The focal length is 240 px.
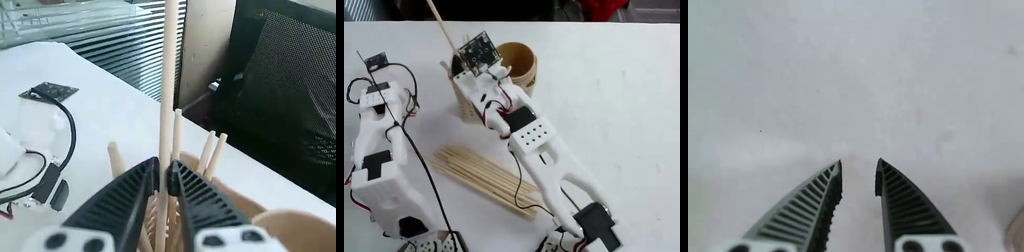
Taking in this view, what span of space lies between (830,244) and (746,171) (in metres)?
0.07

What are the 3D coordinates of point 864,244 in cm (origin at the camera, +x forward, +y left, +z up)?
(14.8, -0.5, -7.3)

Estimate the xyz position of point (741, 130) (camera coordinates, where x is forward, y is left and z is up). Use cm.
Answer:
(13.1, 6.3, -0.2)

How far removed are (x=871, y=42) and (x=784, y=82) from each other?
5.1 cm

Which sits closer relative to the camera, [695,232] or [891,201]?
[891,201]

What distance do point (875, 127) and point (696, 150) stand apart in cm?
10.1

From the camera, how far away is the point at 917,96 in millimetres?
132

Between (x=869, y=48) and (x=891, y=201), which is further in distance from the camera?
(x=869, y=48)

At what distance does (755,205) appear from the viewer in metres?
0.14

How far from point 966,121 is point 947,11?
0.06m

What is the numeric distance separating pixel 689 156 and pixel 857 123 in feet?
0.31

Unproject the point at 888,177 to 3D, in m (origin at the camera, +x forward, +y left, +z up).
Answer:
(0.115, -0.016, -0.025)

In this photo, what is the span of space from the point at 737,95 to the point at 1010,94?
15.1cm

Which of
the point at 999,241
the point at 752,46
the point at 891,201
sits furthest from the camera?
the point at 999,241

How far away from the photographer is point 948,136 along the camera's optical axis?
13.7cm

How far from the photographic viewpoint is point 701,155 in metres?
0.13

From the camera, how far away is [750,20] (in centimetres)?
12.1

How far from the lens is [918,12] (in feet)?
0.41

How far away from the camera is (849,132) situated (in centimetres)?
13.4

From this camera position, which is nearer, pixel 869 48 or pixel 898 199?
pixel 898 199

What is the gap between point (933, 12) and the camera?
125 mm

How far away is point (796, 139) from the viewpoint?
5.24 inches

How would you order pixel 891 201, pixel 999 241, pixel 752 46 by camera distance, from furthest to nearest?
pixel 999 241 → pixel 752 46 → pixel 891 201
